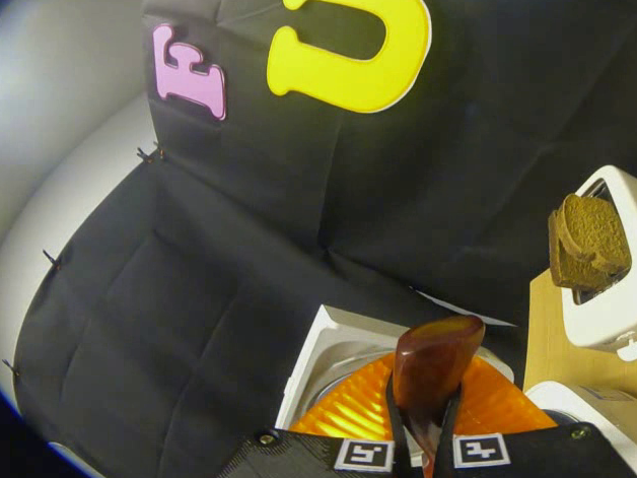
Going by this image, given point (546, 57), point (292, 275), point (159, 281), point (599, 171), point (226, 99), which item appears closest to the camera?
point (599, 171)

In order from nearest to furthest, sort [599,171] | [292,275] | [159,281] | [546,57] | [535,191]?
[599,171] → [546,57] → [535,191] → [292,275] → [159,281]

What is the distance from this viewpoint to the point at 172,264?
1.062 meters

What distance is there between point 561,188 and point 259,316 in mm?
942

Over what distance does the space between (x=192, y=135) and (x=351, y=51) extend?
57.0 centimetres

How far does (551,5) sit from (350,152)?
468 millimetres

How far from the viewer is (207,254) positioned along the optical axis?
3.532 ft

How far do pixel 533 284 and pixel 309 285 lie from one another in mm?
558

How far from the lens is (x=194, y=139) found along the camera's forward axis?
2.793 feet

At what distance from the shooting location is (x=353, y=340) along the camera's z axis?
24.7 cm

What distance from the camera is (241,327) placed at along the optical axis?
1.015 m

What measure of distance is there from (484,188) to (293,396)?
0.488 m

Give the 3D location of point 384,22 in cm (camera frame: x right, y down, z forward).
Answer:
(7.3, -36.4, 38.1)

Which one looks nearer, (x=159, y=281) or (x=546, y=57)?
(x=546, y=57)

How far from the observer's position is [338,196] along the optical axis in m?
0.729

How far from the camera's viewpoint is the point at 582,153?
364mm

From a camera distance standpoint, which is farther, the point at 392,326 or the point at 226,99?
the point at 226,99

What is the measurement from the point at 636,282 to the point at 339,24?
1.840 feet

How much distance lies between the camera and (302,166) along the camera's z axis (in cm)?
71.8

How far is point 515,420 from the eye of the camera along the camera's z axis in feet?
0.230

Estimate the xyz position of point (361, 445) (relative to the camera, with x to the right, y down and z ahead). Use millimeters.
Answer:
(6, 59, 67)

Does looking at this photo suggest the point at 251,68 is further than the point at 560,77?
Yes

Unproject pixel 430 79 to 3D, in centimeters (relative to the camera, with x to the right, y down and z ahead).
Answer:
(15.8, -27.8, 42.2)
